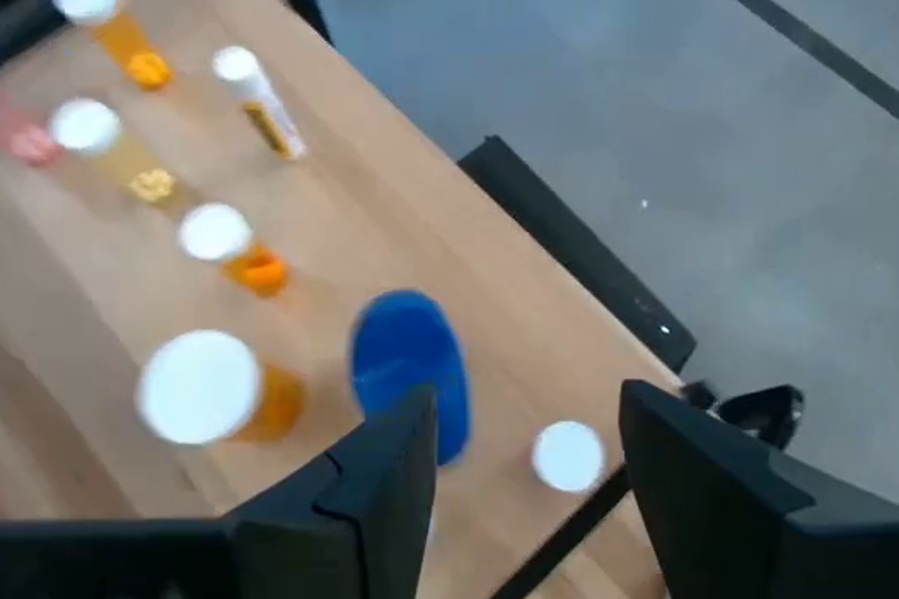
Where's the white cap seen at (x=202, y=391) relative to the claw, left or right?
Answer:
Pretty sure it's left.
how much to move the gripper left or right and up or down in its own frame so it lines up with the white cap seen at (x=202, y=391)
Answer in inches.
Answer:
It's 4.8 in left and 2.0 in down.
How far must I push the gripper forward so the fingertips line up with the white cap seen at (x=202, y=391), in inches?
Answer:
Approximately 3.7 in.
